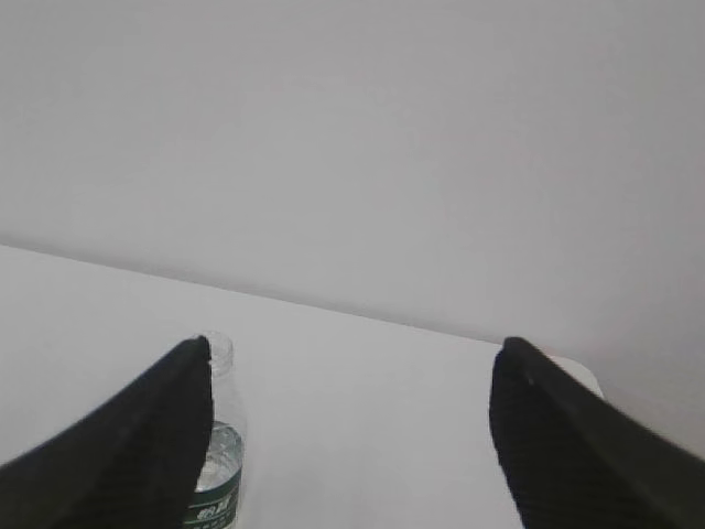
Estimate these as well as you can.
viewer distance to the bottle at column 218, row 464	34 cm
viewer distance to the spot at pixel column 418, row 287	66 cm
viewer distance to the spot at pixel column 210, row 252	66 cm
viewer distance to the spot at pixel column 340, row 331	63 cm
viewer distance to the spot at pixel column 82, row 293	60 cm
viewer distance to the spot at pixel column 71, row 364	51 cm
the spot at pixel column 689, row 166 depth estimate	55 cm
